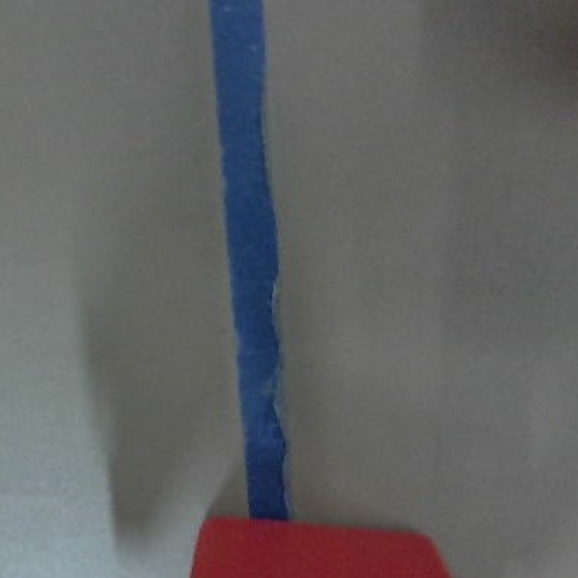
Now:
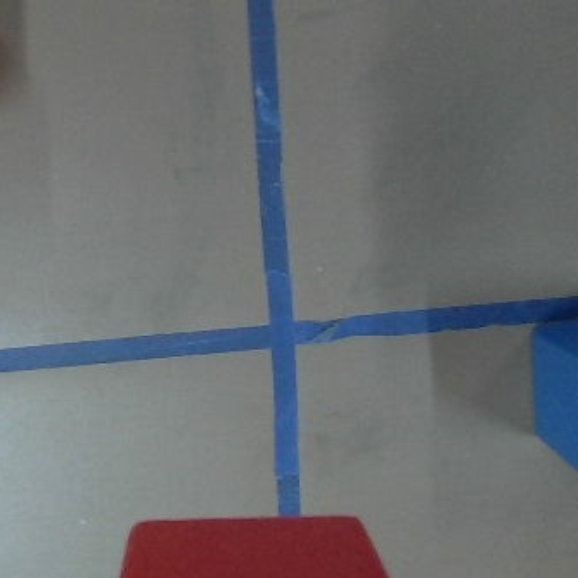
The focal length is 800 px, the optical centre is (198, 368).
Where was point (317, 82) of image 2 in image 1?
out of view
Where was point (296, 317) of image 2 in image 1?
out of view
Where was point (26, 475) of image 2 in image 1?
out of view
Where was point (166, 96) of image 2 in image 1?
out of view
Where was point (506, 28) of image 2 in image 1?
out of view
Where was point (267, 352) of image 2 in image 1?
out of view
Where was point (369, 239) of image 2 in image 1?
out of view
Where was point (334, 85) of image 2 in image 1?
out of view
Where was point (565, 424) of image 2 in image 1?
out of view
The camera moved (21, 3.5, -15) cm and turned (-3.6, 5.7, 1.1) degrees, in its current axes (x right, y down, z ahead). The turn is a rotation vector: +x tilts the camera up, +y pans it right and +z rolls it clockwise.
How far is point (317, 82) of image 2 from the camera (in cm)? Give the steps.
Match in image 1: out of view, so can't triangulate
Estimated depth ≈ 30.1 cm
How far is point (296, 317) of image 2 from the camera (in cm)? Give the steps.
Match in image 1: out of view, so can't triangulate
Estimated depth ≈ 32.5 cm
